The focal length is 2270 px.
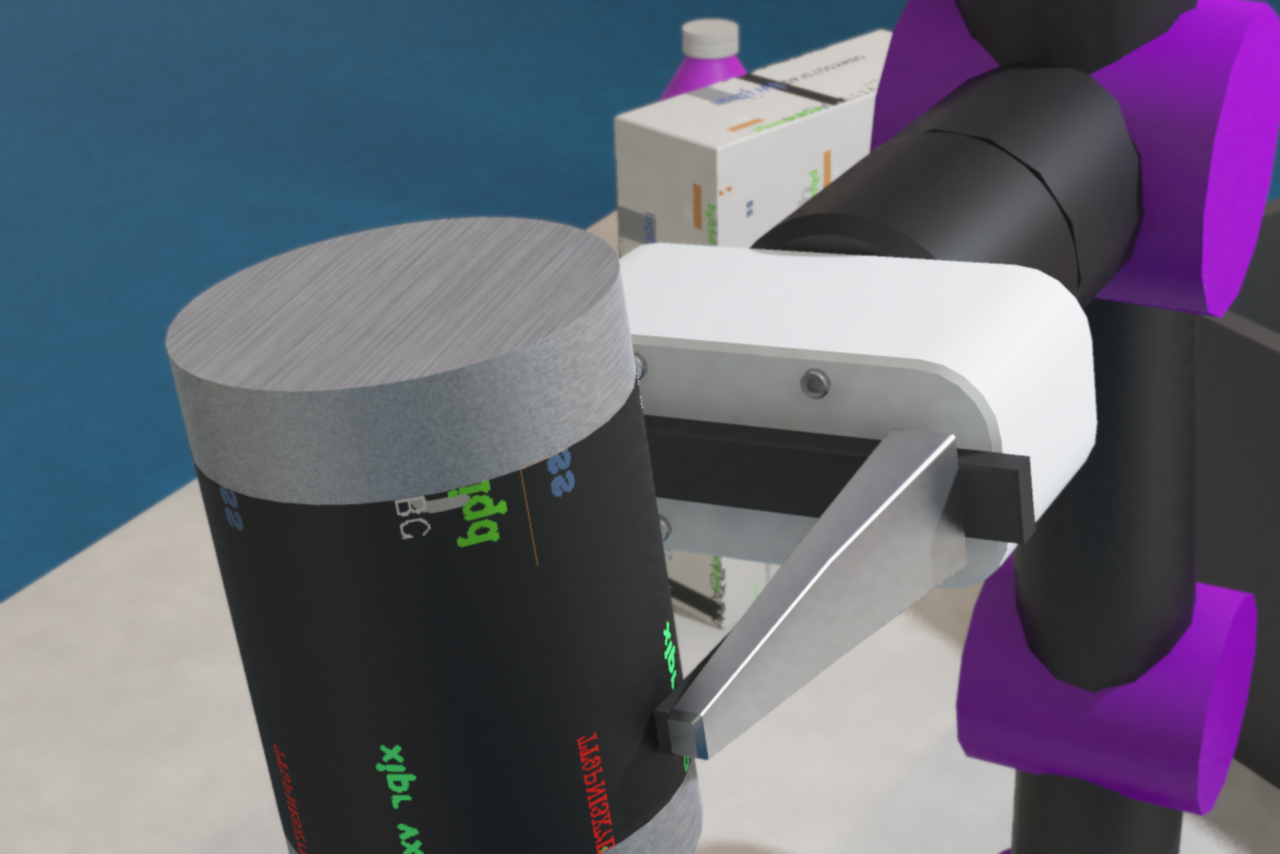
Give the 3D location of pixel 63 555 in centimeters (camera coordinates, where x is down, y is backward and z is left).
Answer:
(14.0, -246.8, 62.8)

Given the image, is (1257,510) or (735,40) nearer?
(1257,510)

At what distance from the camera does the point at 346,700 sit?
285 mm

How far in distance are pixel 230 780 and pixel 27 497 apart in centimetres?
181.1

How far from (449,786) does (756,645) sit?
0.05 meters

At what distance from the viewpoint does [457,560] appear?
27.5 centimetres

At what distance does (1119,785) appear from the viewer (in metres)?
0.67

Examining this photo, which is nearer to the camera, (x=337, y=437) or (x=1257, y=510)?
(x=337, y=437)

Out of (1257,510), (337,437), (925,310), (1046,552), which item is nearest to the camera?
(337,437)

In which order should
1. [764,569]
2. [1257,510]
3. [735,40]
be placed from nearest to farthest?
[1257,510], [764,569], [735,40]

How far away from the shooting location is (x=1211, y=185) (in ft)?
1.51

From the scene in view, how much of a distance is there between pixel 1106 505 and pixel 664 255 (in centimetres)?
23.5

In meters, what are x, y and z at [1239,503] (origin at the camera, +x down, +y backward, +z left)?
(0.028, -0.822, -0.218)

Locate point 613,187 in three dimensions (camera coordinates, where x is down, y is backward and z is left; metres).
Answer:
(-0.365, -3.455, 0.040)

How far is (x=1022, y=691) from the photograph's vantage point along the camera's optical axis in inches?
26.20

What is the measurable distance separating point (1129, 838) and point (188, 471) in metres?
2.07

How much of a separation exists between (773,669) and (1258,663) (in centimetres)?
56.6

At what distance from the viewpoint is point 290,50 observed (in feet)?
13.60

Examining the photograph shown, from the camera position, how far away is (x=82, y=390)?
9.345 feet

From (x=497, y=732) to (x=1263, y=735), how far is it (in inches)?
24.24

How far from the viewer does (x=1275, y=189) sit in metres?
3.37

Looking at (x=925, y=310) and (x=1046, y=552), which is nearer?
(x=925, y=310)

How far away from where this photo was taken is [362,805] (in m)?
0.29
